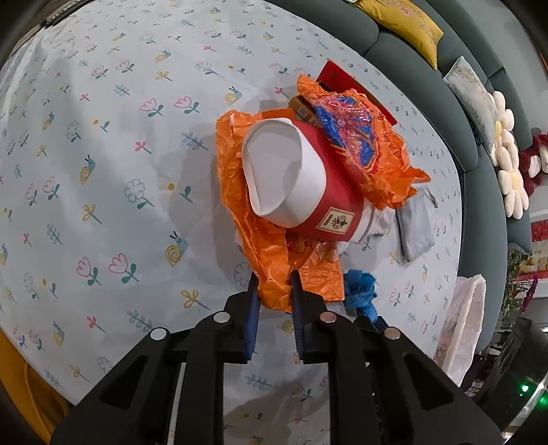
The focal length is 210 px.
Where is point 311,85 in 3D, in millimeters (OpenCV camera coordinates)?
(30, -110, 142)

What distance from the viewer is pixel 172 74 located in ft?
0.47

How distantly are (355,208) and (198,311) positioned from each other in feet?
0.40

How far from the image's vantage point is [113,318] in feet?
0.34

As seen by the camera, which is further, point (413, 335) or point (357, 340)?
point (413, 335)

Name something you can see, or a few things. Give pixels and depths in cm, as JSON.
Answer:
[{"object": "paper cup", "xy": [301, 178], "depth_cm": 8.8}, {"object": "orange bag", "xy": [274, 260], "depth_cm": 11.2}]

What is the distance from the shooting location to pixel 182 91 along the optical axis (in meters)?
0.14

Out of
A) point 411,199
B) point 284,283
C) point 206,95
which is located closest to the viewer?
point 284,283

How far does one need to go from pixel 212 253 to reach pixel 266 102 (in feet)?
0.46

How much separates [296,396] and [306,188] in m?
0.17

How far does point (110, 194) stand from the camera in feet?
0.38

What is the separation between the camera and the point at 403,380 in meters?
0.04

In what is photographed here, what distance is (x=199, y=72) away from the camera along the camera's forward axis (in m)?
0.15

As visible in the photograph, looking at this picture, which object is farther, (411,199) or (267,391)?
(411,199)

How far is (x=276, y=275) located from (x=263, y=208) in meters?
0.04

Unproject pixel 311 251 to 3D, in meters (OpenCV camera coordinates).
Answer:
(0.024, 0.019, 0.136)

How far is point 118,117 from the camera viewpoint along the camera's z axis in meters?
0.12

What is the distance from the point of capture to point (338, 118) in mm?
121
